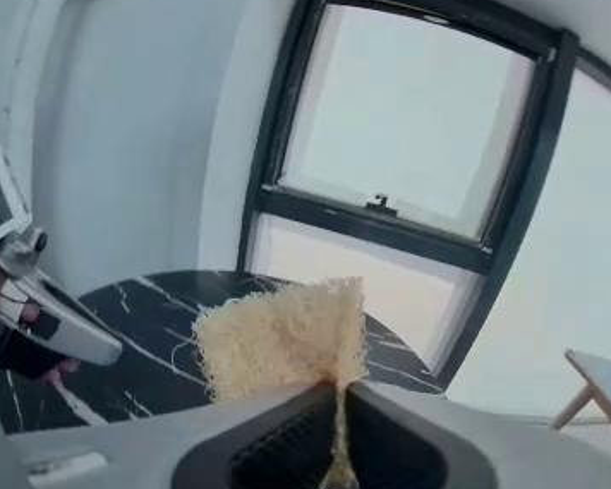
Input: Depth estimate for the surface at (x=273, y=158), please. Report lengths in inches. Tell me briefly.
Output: Looking through the camera, the surface at (x=273, y=158) is about 34.4 inches away.
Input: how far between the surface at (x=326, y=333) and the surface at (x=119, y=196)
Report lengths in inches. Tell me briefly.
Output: From the surface at (x=326, y=333) to the surface at (x=119, y=196) it is 34.7 inches.
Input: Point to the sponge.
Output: (x=280, y=333)
